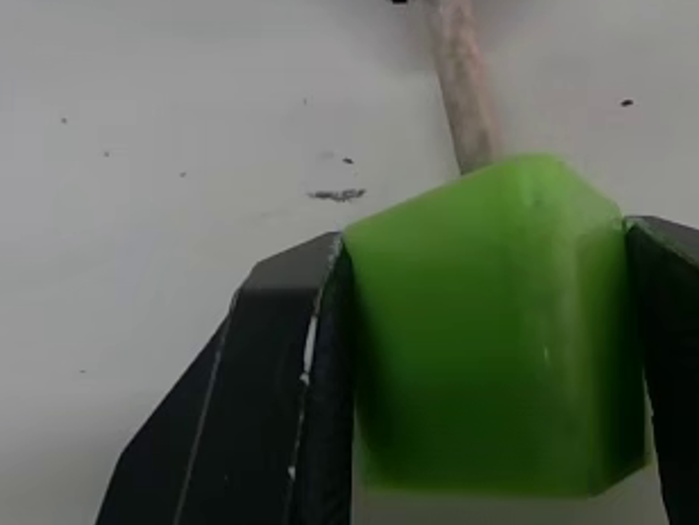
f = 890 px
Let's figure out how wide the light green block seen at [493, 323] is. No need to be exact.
1 inch.
